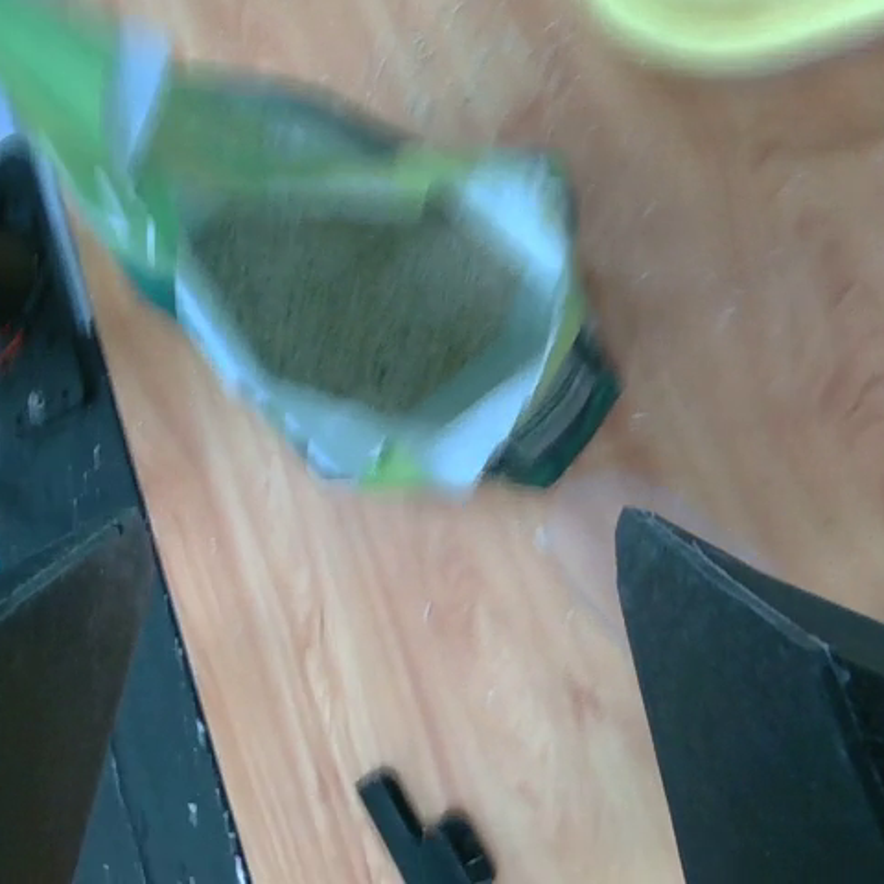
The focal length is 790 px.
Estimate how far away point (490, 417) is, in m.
0.165
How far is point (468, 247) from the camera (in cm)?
17.5
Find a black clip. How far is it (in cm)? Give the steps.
Position in the image: (418, 842)
Edge pixels: (389, 850), (458, 814)
Size in the image = √((458 − 389)² + (850 − 814)²) = 78 px
True size ≈ 3.8 cm
Depth = focal length × true size ÷ size in the image = 790 × 3.8 ÷ 78 = 38.5 cm
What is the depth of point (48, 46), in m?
0.136
